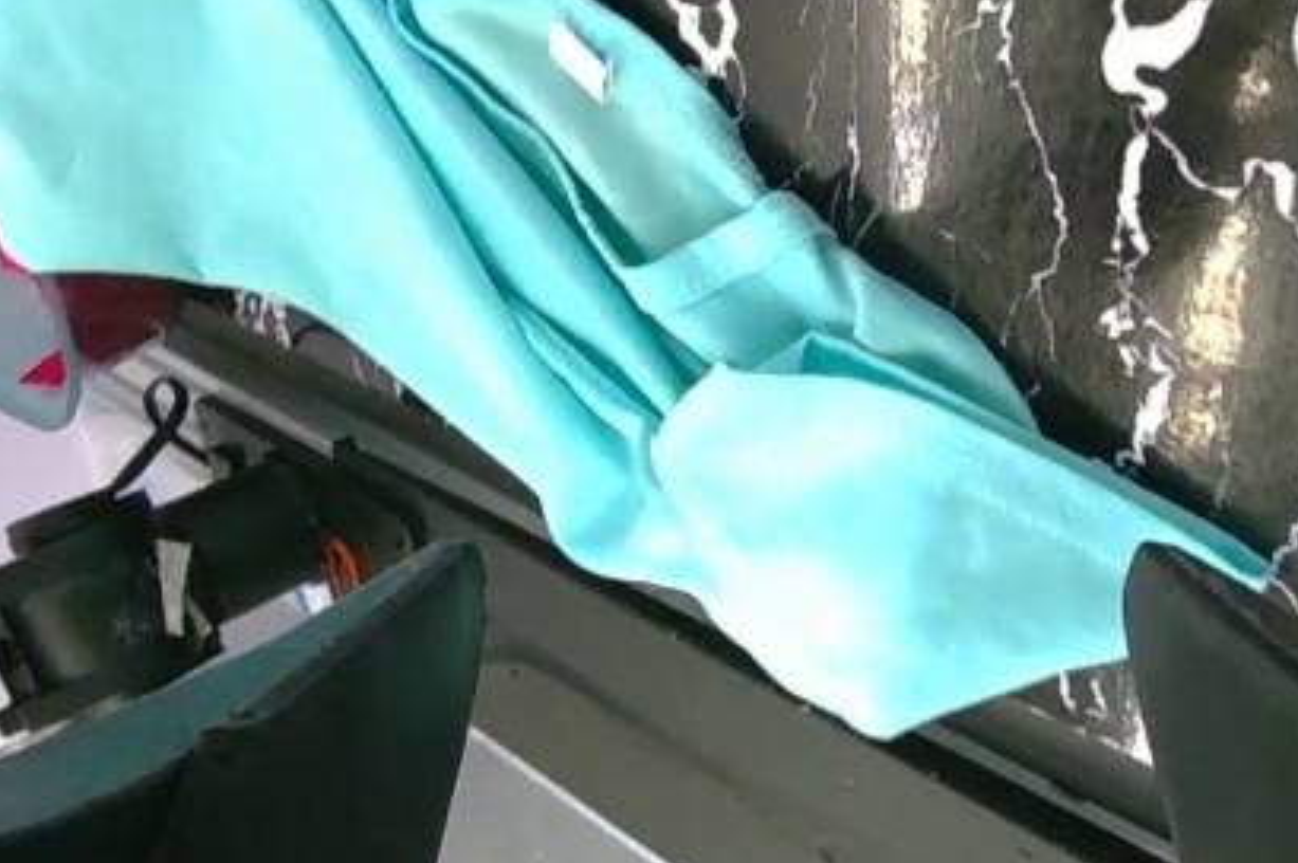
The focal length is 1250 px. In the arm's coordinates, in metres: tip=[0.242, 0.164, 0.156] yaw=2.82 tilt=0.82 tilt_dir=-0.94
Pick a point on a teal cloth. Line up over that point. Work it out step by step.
Teal cloth: at (207, 23)
Where the gripper would land: (1286, 263)
Offset right in the picture ≈ -0.382 m
Offset up in the picture ≈ 0.020 m
Picture right, in the arm's axes = (cos(yaw), sin(yaw)) = (cos(2.82), sin(2.82)) = (-0.949, 0.316)
Picture up, in the arm's axes = (-sin(yaw), cos(yaw)) = (-0.316, -0.949)
Move = offset right · picture right + offset up · picture up = -0.382 · (-0.949, 0.316) + 0.020 · (-0.316, -0.949) = (0.356, -0.140) m
Goal = tip + move = (0.242, 0.164) + (0.356, -0.140) = (0.598, 0.024) m
Distance to move = √(0.356² + (-0.140)²) = 0.383 m
Lined up before moving (within 0.02 m)? 0.383 ≥ 0.02, so no
